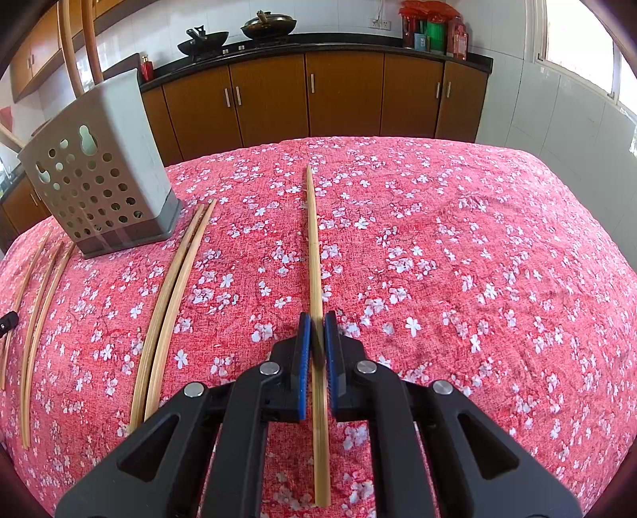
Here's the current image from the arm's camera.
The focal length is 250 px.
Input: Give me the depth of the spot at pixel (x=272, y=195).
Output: 21.3 cm
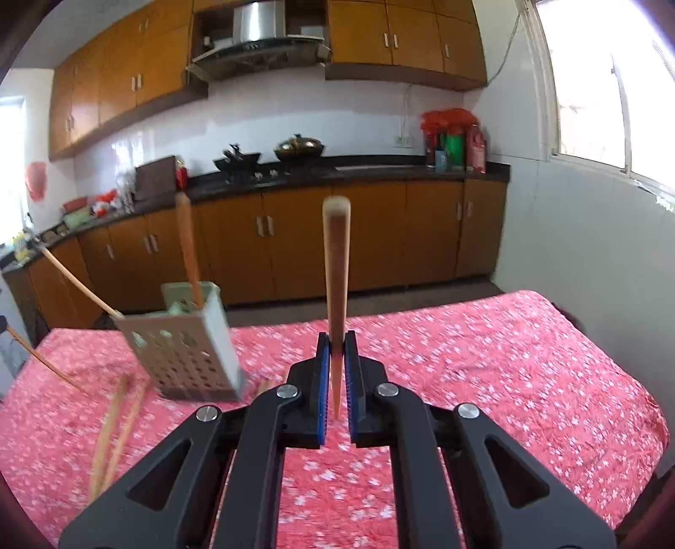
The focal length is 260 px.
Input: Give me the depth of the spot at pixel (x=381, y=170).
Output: 153.3 cm
